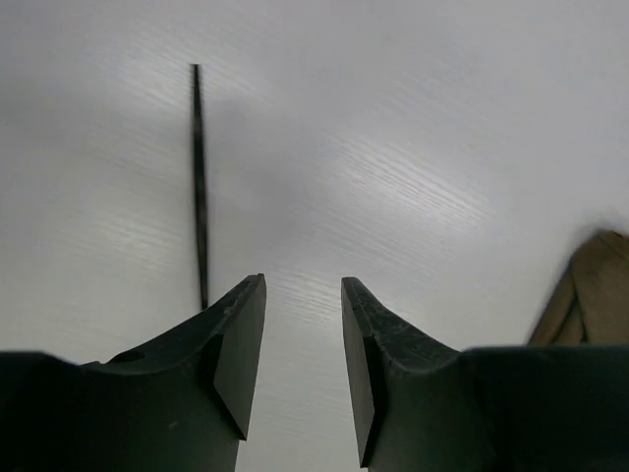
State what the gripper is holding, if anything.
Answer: The gripper is not holding anything.
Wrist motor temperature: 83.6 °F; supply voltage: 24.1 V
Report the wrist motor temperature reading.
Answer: 83.6 °F
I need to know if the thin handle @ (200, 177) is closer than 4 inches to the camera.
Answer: no
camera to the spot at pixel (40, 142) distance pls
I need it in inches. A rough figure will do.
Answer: about 8 inches
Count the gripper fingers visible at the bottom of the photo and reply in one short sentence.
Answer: There are two gripper fingers visible.
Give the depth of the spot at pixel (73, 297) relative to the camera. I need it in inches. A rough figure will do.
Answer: about 9 inches
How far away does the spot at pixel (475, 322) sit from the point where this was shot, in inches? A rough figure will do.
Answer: about 12 inches
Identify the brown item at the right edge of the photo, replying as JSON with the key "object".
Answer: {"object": "brown item that looks like folded fabric"}
